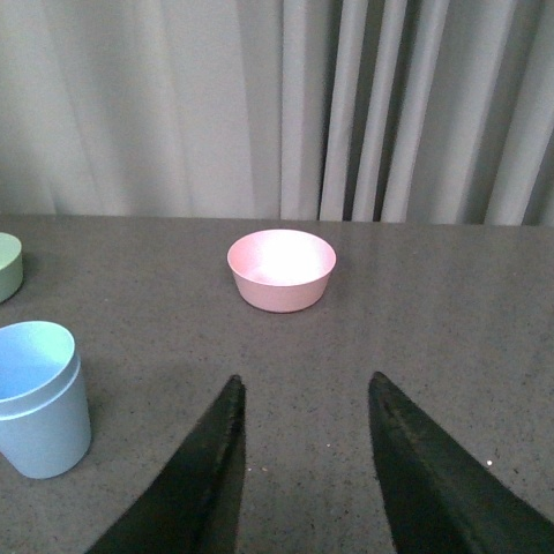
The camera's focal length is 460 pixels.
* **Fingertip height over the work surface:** 229 millimetres
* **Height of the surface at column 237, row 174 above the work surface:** 65 millimetres
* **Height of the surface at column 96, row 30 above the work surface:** 248 millimetres
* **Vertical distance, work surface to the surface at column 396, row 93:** 176 millimetres
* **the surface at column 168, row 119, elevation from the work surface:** 139 millimetres
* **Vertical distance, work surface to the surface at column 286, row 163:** 86 millimetres
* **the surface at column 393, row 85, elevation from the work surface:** 187 millimetres
